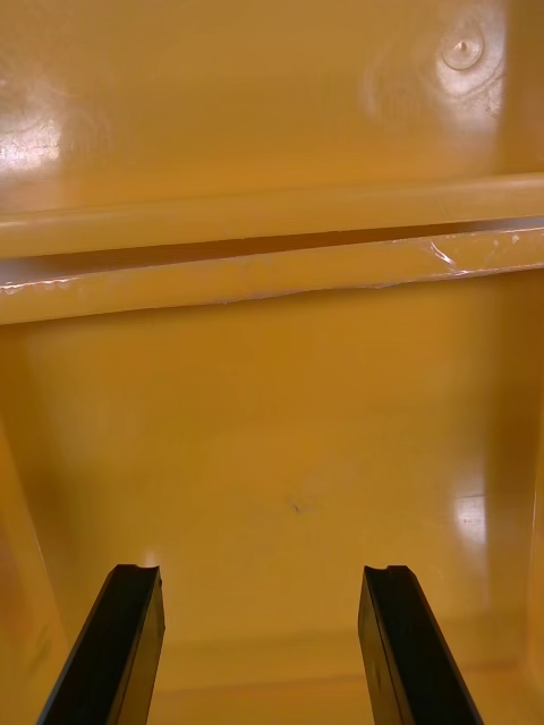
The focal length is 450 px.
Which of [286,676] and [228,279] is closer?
[228,279]

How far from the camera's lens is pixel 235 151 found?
0.21 meters

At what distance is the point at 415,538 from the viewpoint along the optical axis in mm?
270

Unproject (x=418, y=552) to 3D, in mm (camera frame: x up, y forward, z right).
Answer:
(-117, 272, 96)

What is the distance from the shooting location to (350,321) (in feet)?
0.76

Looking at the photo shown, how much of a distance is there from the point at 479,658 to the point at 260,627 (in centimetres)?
15.1

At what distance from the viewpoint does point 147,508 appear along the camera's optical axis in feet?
0.85

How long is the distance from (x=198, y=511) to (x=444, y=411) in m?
0.15

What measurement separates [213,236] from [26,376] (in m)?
0.14

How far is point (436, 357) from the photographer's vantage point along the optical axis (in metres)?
0.24

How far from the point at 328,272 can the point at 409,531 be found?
18.4 cm

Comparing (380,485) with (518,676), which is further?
(518,676)

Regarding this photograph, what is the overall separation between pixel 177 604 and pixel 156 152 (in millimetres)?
261

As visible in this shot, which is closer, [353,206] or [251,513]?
[353,206]

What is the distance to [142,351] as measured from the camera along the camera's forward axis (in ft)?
0.77

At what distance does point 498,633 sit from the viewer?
292mm

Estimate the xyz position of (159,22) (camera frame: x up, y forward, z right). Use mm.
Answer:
(149, 193, -45)

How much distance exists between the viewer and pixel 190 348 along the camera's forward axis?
234mm

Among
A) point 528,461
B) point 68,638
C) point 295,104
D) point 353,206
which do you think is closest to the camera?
point 353,206

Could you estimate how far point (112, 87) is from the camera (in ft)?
0.66

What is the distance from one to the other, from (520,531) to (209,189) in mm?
267

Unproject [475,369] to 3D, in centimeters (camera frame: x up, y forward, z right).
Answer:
(-0.4, 24.1, 11.5)

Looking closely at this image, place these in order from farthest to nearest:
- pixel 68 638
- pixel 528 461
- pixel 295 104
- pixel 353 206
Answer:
pixel 68 638
pixel 528 461
pixel 295 104
pixel 353 206
